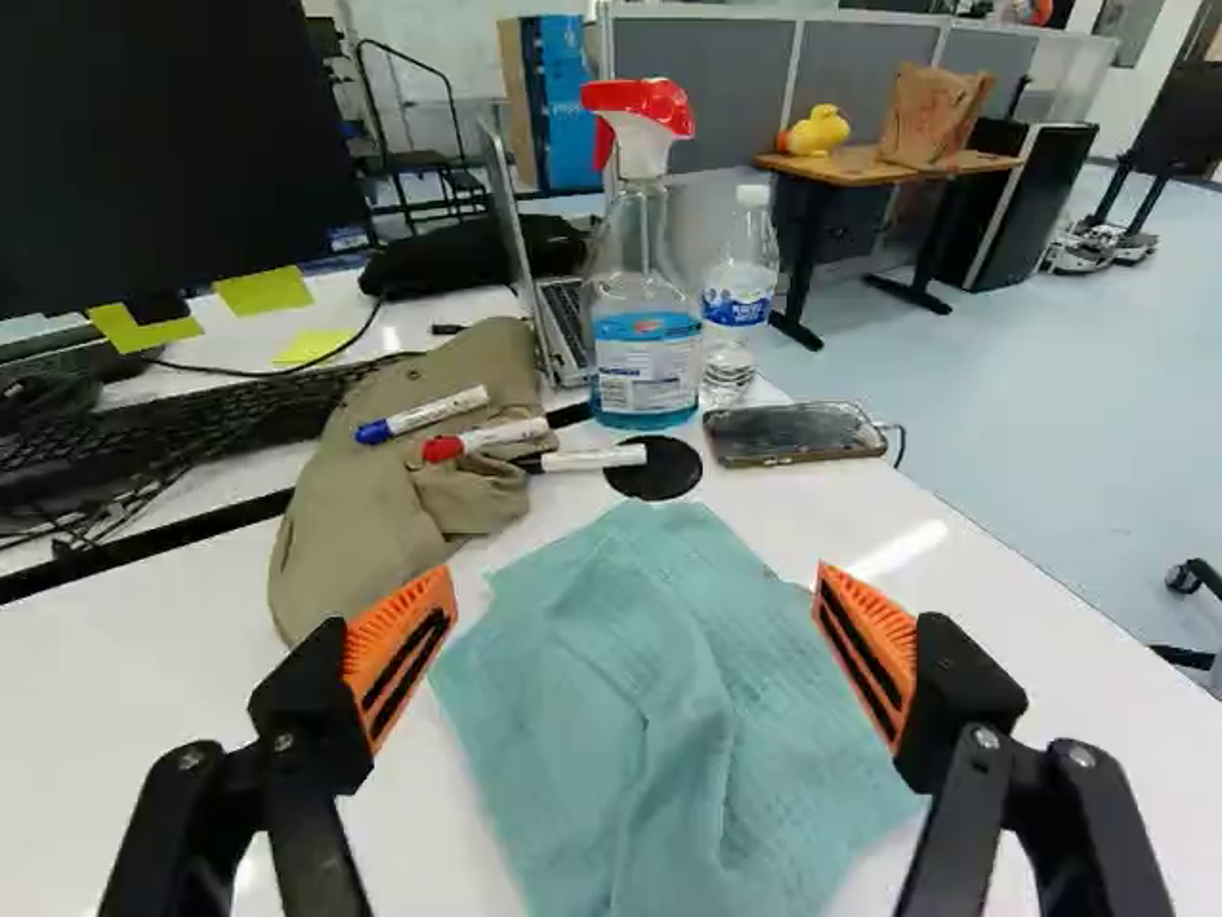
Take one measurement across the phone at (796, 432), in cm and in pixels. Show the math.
Real span ≈ 16.5 cm
Endpoints: (708, 440), (876, 426)
Apparent span = √((876 − 708)² + (440 − 426)²) = 169 px
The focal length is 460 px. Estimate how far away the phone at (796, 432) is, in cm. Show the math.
Distance from the camera = focal length × real span ÷ apparent span = 460 × 16.5 ÷ 169 = 44.9 cm
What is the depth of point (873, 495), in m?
0.384
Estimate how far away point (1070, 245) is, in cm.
283.1
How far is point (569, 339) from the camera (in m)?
0.559
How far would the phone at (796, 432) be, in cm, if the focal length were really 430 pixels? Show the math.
Distance from the camera = focal length × real span ÷ apparent span = 430 × 16.5 ÷ 169 = 42.0 cm
